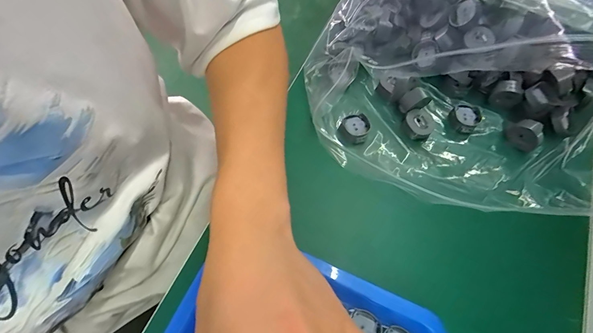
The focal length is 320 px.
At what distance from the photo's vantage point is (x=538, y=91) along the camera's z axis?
0.983ft

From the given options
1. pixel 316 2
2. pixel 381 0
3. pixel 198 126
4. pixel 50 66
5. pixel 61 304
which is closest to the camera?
pixel 50 66

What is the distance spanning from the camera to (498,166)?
0.30m

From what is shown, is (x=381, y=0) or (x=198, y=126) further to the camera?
(x=198, y=126)

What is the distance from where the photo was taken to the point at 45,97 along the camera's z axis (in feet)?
0.60

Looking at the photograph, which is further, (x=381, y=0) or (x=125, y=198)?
(x=381, y=0)

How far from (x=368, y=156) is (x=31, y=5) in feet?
0.83

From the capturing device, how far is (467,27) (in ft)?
0.99

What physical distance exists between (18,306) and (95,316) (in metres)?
0.10

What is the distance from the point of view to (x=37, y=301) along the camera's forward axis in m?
0.24

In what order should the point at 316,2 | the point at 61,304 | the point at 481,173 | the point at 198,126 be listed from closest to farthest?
the point at 61,304 < the point at 481,173 < the point at 198,126 < the point at 316,2

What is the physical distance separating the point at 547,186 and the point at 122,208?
363 millimetres

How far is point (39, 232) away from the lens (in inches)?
9.19

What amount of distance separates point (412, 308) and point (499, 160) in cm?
16.9

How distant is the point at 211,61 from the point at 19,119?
0.515 feet

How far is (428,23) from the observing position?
1.069 feet

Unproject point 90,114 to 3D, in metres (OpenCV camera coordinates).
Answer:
(-0.135, -0.034, 0.211)

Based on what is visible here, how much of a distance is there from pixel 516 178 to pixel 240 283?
258 mm

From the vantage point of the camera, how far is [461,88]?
0.32 meters

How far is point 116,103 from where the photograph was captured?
0.756ft

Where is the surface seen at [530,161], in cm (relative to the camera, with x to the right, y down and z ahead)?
(21.4, -0.4, 29.5)

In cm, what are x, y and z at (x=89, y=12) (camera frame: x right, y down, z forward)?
(-12.1, -9.0, 18.8)

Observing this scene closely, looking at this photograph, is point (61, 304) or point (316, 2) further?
point (316, 2)
